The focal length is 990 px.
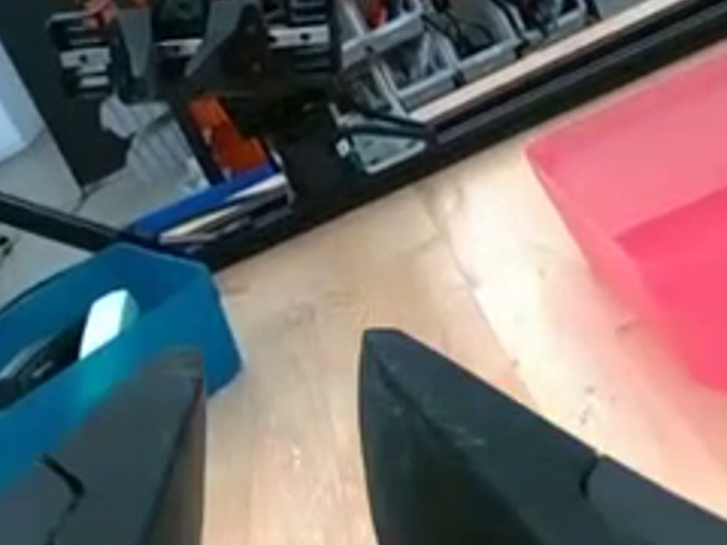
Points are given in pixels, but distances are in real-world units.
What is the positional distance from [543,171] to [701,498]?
0.719ft

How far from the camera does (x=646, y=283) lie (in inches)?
15.72

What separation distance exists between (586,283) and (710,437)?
150 mm

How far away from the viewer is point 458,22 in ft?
7.753

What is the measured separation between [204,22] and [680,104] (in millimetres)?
270

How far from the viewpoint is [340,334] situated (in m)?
0.601

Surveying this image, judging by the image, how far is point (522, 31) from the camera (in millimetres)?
2360

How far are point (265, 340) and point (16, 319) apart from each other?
0.614 ft

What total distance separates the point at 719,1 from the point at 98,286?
51.6cm

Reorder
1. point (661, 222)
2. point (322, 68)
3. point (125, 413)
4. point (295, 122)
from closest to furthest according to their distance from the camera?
point (125, 413), point (661, 222), point (322, 68), point (295, 122)

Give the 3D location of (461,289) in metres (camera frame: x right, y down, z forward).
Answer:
(0.053, 0.009, 0.587)

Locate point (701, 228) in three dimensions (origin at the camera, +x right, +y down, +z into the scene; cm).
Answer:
(16.6, -2.4, 53.4)

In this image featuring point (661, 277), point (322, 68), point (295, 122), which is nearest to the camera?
point (661, 277)

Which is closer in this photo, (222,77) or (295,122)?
(222,77)

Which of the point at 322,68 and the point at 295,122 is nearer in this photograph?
the point at 322,68

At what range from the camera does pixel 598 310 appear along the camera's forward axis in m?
0.508

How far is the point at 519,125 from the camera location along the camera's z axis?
772 mm

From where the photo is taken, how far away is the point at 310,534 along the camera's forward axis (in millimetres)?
441

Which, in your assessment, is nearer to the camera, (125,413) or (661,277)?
(125,413)

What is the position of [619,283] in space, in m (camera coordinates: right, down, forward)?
(0.115, 0.004, 0.486)

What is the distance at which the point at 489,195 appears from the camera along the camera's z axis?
0.693m

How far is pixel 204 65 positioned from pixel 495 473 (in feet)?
1.721

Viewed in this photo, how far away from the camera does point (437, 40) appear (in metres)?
2.399
